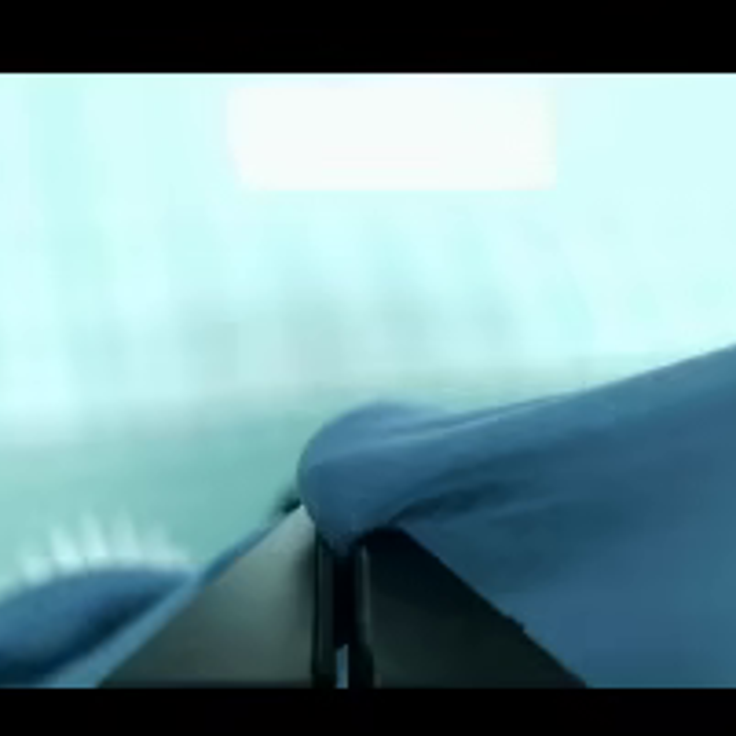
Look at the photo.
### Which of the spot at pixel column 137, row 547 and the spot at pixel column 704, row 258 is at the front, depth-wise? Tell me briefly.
Looks like the spot at pixel column 137, row 547.

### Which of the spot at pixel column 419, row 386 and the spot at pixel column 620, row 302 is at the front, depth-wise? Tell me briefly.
Looks like the spot at pixel column 419, row 386.

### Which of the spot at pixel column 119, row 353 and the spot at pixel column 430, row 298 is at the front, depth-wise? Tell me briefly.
Looks like the spot at pixel column 119, row 353.

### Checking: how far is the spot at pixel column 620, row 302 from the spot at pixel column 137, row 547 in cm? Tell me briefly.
Somewhere around 45.5 cm.

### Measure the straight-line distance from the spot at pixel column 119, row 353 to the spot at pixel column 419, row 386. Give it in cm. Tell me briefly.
They're about 21.6 cm apart.

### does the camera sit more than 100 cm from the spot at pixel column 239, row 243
no

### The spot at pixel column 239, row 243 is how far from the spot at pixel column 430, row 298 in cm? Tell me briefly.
I get 15.3 cm.

